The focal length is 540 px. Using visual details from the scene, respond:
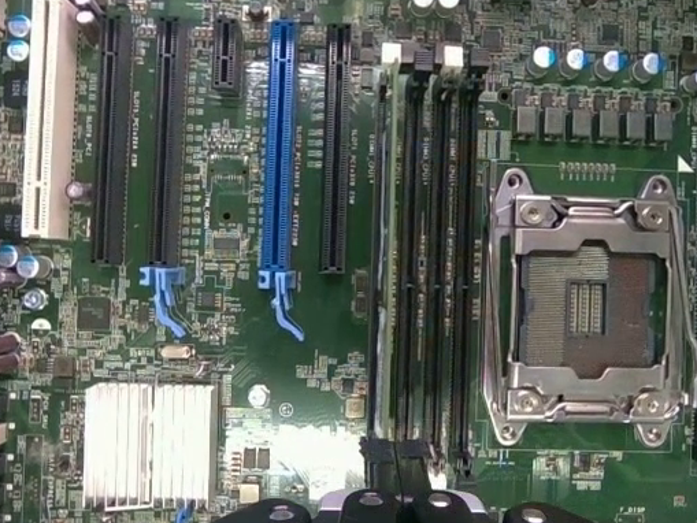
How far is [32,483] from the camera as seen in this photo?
0.201 meters

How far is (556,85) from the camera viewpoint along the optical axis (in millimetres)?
203

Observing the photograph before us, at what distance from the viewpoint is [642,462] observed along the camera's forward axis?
0.660ft

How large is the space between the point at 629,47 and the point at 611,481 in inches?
6.60

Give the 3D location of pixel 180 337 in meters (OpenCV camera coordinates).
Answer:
(-0.057, 0.026, 0.185)

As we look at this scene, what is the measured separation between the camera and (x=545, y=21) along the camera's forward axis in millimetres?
204

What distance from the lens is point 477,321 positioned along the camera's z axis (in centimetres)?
20.1

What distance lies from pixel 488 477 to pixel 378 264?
0.090 m

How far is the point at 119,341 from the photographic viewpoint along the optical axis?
7.96 inches

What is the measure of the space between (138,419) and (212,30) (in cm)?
14.6

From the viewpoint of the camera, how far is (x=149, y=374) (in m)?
0.202

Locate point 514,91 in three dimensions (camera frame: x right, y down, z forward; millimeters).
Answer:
(63, -65, 203)

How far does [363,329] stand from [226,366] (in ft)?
0.172

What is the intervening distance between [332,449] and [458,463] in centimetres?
4.6

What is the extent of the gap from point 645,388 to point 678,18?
144 mm

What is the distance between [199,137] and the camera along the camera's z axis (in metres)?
0.203

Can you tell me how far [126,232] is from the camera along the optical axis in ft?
0.662

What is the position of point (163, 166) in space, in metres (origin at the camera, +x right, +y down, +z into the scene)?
(-0.068, -0.035, 0.201)
